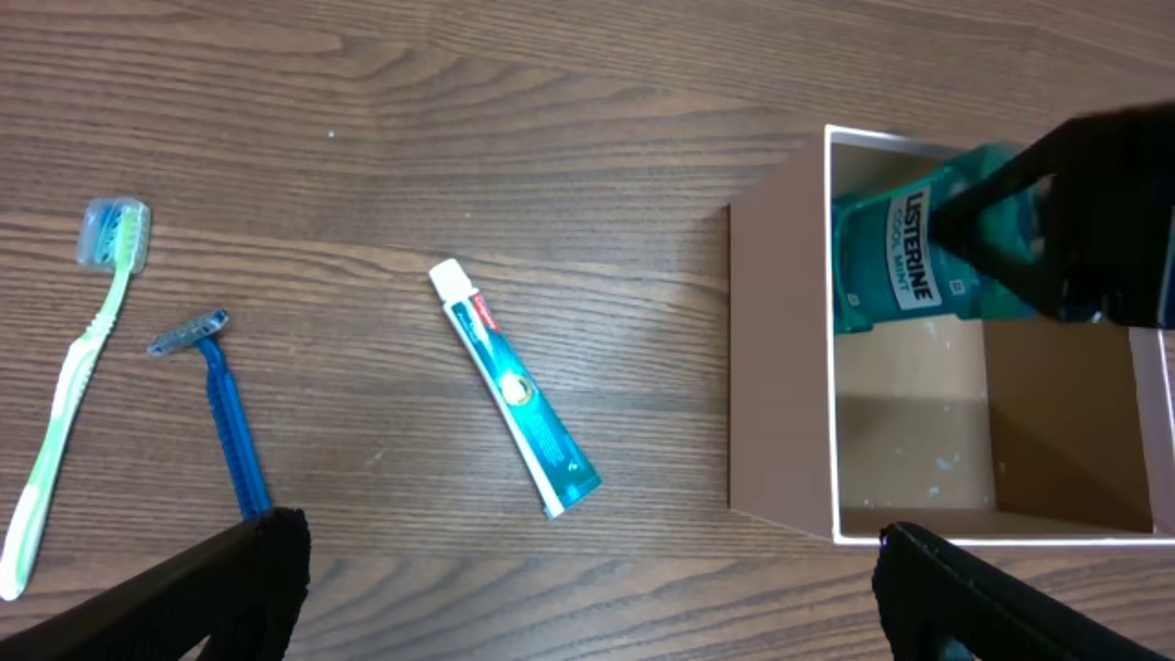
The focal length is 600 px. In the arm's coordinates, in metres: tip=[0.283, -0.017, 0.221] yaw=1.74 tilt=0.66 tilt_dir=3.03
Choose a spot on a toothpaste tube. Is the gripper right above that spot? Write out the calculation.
Toothpaste tube: pixel (518, 388)
Spot straight below the gripper: (494, 468)
Error right in the picture ≈ 0.010 m
Error up in the picture ≈ 0.041 m
Picture right, in the arm's axes = (cos(yaw), sin(yaw)) = (cos(1.74), sin(1.74)) = (-0.168, 0.986)
Picture up, in the arm's axes = (-sin(yaw), cos(yaw)) = (-0.986, -0.168)
Move = error right × picture right + error up × picture up = 0.010 × (-0.168, 0.986) + 0.041 × (-0.986, -0.168) = (-0.042, 0.003) m
New position = tip + move = (0.283, -0.017) + (-0.042, 0.003) = (0.241, -0.014) m
Length of the move = √((-0.042)² + 0.003²) = 0.042 m
Lined up (within 0.02 m)? 0.042 ≥ 0.02, so no
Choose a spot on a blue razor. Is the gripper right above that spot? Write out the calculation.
Blue razor: pixel (224, 404)
Spot straight below the gripper: (494, 468)
Error right in the picture ≈ -0.131 m
Error up in the picture ≈ 0.030 m
Picture right, in the arm's axes = (cos(yaw), sin(yaw)) = (cos(1.74), sin(1.74)) = (-0.168, 0.986)
Picture up, in the arm's axes = (-sin(yaw), cos(yaw)) = (-0.986, -0.168)
Move = error right × picture right + error up × picture up = -0.131 × (-0.168, 0.986) + 0.030 × (-0.986, -0.168) = (-0.008, -0.134) m
New position = tip + move = (0.283, -0.017) + (-0.008, -0.134) = (0.275, -0.151) m
Length of the move = √((-0.008)² + (-0.134)²) = 0.134 m
Lined up (within 0.02 m)? 0.134 ≥ 0.02, so no
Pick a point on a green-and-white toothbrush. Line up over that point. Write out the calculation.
Green-and-white toothbrush: pixel (72, 397)
Spot straight below the gripper: (494, 468)
Error right in the picture ≈ -0.197 m
Error up in the picture ≈ 0.033 m
Picture right, in the arm's axes = (cos(yaw), sin(yaw)) = (cos(1.74), sin(1.74)) = (-0.168, 0.986)
Picture up, in the arm's axes = (-sin(yaw), cos(yaw)) = (-0.986, -0.168)
Move = error right × picture right + error up × picture up = -0.197 × (-0.168, 0.986) + 0.033 × (-0.986, -0.168) = (0.001, -0.200) m
New position = tip + move = (0.283, -0.017) + (0.001, -0.200) = (0.284, -0.217) m
Length of the move = √(0.001² + (-0.200)²) = 0.200 m
Lined up to begin with (within 0.02 m)? 0.200 ≥ 0.02, so no
